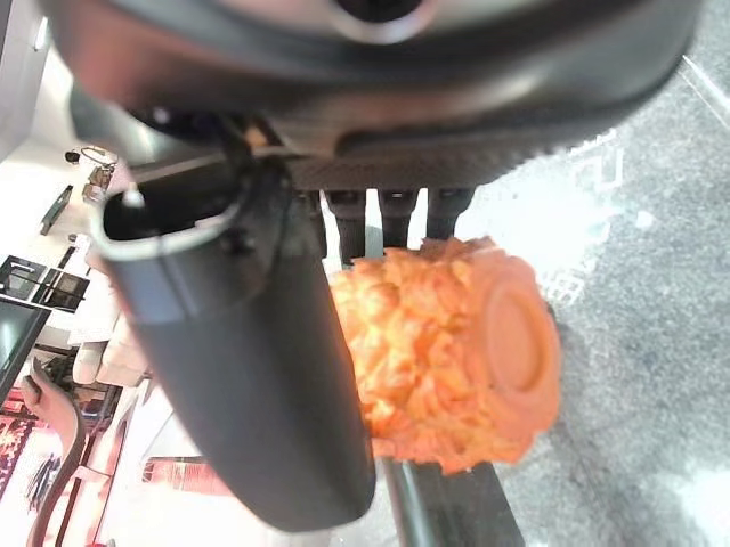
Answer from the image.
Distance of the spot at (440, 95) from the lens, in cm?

4.3 centimetres

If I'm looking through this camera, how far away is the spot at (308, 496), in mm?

79 millimetres

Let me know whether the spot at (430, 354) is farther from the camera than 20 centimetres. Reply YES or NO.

NO

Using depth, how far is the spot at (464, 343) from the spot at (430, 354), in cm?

1.1 centimetres

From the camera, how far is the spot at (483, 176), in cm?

6.8 centimetres

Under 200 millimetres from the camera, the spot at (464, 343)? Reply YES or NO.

YES

